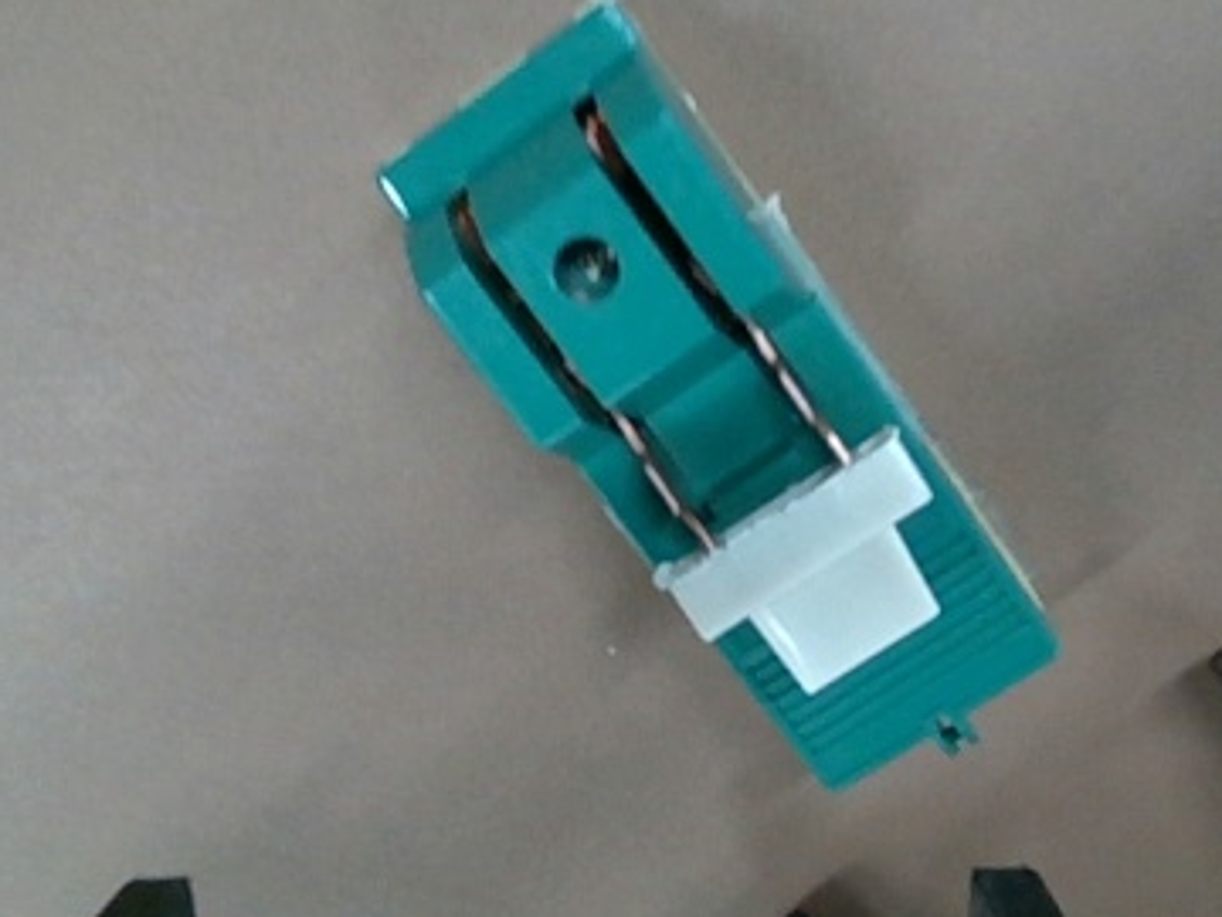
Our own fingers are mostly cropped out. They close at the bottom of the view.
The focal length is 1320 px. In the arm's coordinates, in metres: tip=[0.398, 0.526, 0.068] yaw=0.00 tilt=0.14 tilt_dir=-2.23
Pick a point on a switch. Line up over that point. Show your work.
Switch: pixel (714, 392)
Spot straight below the gripper: (641, 668)
Gap right in the image ≈ 0.014 m
Gap up in the image ≈ 0.057 m
Image right, in the arm's axes = (cos(yaw), sin(yaw)) = (cos(0.00), sin(0.00)) = (1.000, 0.000)
Image up, in the arm's axes = (-sin(yaw), cos(yaw)) = (0.000, 1.000)
Move = gap right · image right + gap up · image up = 0.014 · (1.000, 0.000) + 0.057 · (0.000, 1.000) = (0.014, 0.057) m
Goal = tip + move = (0.398, 0.526) + (0.014, 0.057) = (0.412, 0.583) m
Distance to move = √(0.014² + 0.057²) = 0.059 m
Lined up already (within 0.02 m)? 0.059 ≥ 0.02, so no
